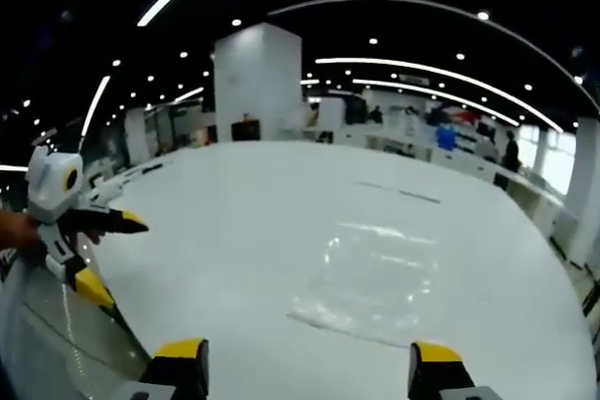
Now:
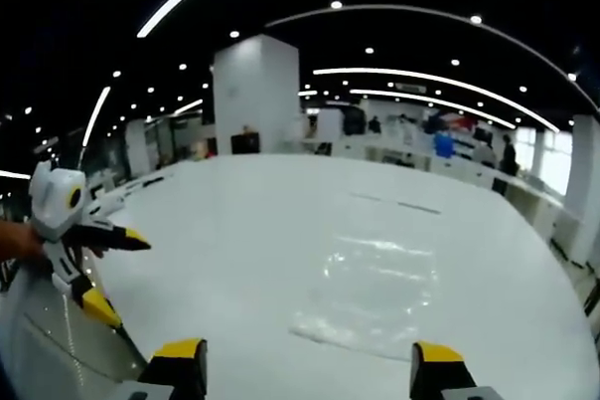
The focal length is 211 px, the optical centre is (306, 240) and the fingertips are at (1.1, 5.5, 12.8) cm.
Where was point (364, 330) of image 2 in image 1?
[364, 316]
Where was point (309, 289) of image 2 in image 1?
[309, 274]
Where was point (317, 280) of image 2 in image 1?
[317, 266]
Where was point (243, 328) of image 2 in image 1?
[242, 314]
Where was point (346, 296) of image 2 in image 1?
[346, 281]
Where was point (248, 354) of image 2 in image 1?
[247, 341]
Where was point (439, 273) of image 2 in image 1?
[439, 262]
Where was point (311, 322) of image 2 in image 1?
[310, 307]
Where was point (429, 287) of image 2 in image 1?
[430, 274]
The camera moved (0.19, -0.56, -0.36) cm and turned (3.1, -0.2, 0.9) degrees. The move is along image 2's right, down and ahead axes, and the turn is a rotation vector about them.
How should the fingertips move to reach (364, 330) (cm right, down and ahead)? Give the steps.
Match in image 1: (364, 316)
Lens distortion: small
With the camera's turn undone = (364, 316) rotated by (-3.1, 0.2, -0.9) degrees = (367, 328)
Shift in x = 367 - 364 = 3 px, too small to triangulate
Depth ≈ 20.6 cm
Right of the camera ≈ 6.2 cm
Down from the camera ≈ 9.6 cm
Offset = (right, down, depth) - fingertips = (6.2, 9.6, 20.6) - (1.1, 5.5, 12.8) = (5.1, 4.1, 7.8) cm
Between the fingers? no
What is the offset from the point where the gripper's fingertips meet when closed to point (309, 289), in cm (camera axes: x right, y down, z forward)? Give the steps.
Match in image 1: (309, 274)
Lens distortion: small
With the camera's turn undone = (309, 274) rotated by (-3.1, 0.2, -0.9) degrees = (310, 286)
Shift in y = 286 - 289 = -3 px, too small to triangulate
Depth ≈ 26.4 cm
Right of the camera = (x - centre x) · depth / focal length = (309 - 306) · 26.4 / 211 = 0.4 cm
Down from the camera = (y - centre y) · depth / focal length = (289 - 240) · 26.4 / 211 = 6.1 cm
Offset = (right, down, depth) - fingertips = (0.4, 6.1, 26.4) - (1.1, 5.5, 12.8) = (-0.7, 0.6, 13.6) cm
Between the fingers? no
